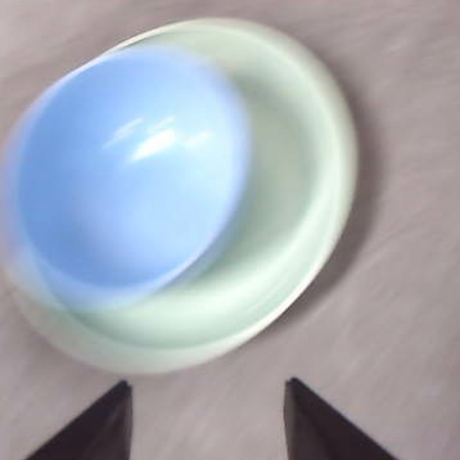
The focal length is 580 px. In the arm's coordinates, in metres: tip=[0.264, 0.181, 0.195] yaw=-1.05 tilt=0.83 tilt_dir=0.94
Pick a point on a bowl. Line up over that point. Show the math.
Bowl: pixel (125, 171)
Spot straight below the gripper: (355, 447)
Offset right in the picture ≈ -0.115 m
Offset up in the picture ≈ 0.155 m
Picture right, in the arm's axes = (cos(yaw), sin(yaw)) = (cos(-1.05), sin(-1.05)) = (0.498, -0.867)
Picture up, in the arm's axes = (-sin(yaw), cos(yaw)) = (0.867, 0.498)
Move = offset right × picture right + offset up × picture up = -0.115 × (0.498, -0.867) + 0.155 × (0.867, 0.498) = (0.077, 0.177) m
New position = tip + move = (0.264, 0.181) + (0.077, 0.177) = (0.341, 0.358) m
Length of the move = √(0.077² + 0.177²) = 0.193 m
Lined up already (within 0.02 m)? 0.193 ≥ 0.02, so no
